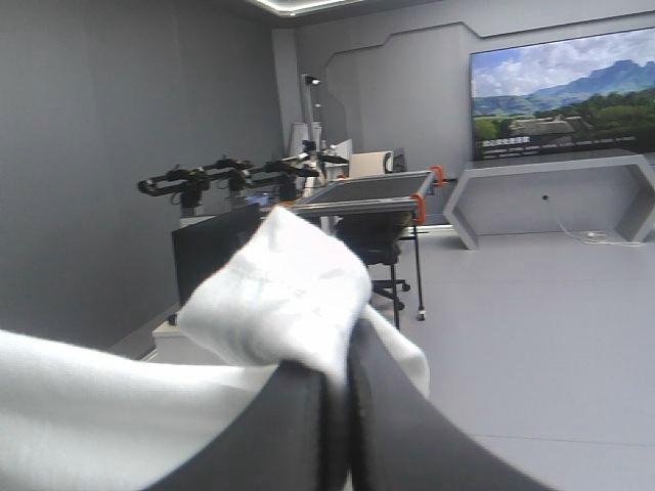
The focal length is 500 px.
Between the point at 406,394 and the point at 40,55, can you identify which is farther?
the point at 40,55

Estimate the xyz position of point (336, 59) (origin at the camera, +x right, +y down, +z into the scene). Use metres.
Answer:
(0.120, -1.994, 6.231)

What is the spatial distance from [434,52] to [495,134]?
3.806 ft

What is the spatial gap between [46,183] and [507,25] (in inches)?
179.97

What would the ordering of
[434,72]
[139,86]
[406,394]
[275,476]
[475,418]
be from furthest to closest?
[434,72] → [139,86] → [475,418] → [406,394] → [275,476]

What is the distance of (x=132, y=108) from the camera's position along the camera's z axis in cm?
383.9

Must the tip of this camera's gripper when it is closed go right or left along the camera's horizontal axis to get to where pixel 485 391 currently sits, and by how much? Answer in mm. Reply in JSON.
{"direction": "right", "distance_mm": 820}

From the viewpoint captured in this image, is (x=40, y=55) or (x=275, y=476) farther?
(x=40, y=55)

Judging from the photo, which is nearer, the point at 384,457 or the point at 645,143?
the point at 384,457

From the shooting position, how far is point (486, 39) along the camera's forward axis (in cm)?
548.8

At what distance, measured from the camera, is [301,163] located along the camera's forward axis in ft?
12.033

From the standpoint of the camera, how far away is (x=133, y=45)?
387.1 centimetres

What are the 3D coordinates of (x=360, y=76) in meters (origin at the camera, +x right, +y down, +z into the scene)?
(0.417, -1.772, 6.157)

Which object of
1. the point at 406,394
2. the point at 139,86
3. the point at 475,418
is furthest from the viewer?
the point at 139,86

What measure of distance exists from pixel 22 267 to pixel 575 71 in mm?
5136

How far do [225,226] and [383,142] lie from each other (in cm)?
401.2

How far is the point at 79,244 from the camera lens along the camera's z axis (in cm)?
332.5

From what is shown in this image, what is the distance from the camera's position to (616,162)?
180.99 inches

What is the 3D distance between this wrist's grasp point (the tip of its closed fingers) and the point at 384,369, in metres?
0.032

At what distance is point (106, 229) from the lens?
3560mm

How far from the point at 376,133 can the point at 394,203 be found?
3293mm

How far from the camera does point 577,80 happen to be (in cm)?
516.6

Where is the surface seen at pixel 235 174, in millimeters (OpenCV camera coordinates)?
(-663, -348, 3703)

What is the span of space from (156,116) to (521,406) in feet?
10.860

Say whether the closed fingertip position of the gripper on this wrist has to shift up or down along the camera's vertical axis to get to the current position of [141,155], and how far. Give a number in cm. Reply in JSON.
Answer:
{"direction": "up", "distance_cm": 54.0}

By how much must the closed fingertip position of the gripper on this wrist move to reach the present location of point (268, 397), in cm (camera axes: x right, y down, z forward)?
(-1.1, -0.3, -3.8)

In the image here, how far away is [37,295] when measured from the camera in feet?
9.917
